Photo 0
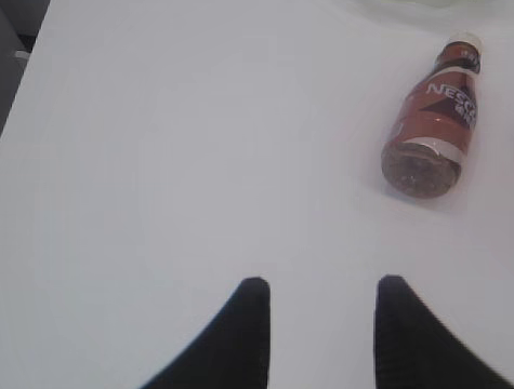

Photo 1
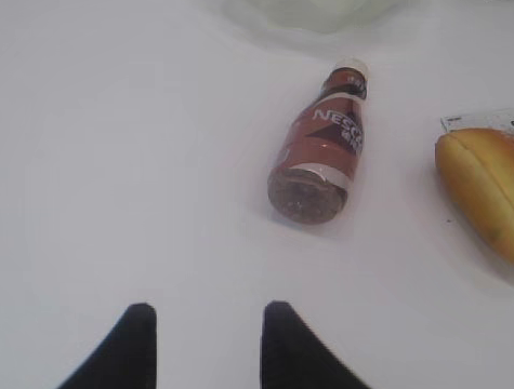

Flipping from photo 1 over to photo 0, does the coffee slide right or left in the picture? right
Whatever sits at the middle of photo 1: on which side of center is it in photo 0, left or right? right
